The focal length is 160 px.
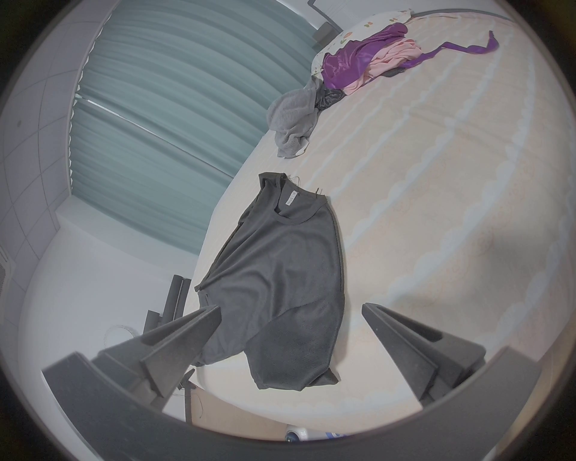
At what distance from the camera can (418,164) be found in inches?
5.12

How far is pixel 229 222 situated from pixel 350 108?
1.989ft

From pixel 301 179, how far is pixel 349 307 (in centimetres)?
25.4

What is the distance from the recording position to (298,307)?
180 mm

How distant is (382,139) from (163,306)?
8.923ft

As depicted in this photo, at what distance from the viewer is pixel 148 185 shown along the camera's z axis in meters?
1.492

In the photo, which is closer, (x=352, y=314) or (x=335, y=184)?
(x=352, y=314)

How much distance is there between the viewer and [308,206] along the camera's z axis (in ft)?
0.829

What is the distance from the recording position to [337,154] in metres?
0.253

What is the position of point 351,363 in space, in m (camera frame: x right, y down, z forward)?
(0.058, 0.119, 0.106)

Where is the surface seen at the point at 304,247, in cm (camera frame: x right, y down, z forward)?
(2.5, 2.5, 22.0)

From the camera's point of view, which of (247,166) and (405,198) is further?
(247,166)

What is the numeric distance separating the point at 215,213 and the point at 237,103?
3.421ft

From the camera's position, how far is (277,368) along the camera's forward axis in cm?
15.3

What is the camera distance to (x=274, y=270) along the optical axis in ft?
0.829

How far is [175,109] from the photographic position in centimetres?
102.9

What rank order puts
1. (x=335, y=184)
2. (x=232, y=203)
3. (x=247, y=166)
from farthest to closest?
1. (x=247, y=166)
2. (x=232, y=203)
3. (x=335, y=184)

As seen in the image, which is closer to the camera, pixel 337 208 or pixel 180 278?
pixel 337 208

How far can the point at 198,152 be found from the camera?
1.386m

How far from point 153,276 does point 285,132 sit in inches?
103.19

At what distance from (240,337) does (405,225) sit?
306 mm

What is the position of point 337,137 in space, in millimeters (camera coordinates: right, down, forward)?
(100, -183, 272)

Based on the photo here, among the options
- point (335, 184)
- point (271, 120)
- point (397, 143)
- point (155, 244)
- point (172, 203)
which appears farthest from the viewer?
point (155, 244)
